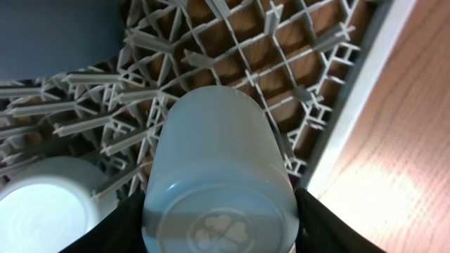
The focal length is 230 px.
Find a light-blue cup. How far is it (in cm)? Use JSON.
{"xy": [221, 204], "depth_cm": 7.7}
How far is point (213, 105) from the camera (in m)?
0.110
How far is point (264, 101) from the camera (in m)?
0.263
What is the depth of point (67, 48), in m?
0.148
